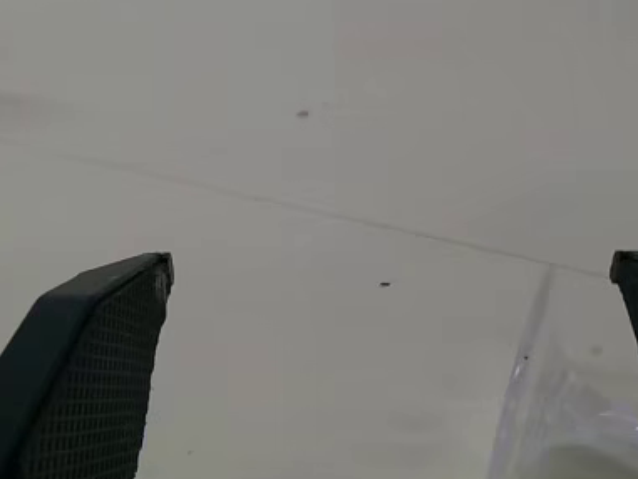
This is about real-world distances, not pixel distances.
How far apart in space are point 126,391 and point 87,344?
0.044ft

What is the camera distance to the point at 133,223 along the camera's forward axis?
0.292 m

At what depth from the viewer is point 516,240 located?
10.63 inches

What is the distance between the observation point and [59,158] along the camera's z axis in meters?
0.335

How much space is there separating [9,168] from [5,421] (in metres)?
0.303

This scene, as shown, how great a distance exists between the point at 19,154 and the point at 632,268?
31.9 centimetres

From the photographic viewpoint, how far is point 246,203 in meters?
0.299

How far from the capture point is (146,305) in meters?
0.093

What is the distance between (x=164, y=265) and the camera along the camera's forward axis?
102 millimetres

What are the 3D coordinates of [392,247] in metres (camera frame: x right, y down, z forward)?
(0.030, 0.003, 0.272)

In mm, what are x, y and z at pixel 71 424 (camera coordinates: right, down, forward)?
(-25, 19, 68)

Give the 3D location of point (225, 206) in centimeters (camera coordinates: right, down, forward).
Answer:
(-4.2, -1.5, 29.7)

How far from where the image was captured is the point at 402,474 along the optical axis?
0.641 feet

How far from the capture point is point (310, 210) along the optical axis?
0.293m

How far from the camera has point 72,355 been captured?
0.069 meters

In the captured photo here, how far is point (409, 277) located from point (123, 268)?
17.7 cm
